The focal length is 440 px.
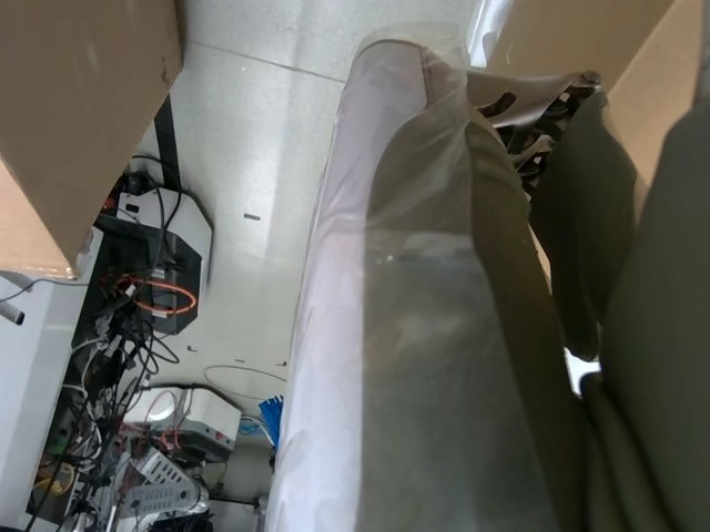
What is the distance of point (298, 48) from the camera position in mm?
678

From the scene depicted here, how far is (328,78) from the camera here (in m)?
0.712
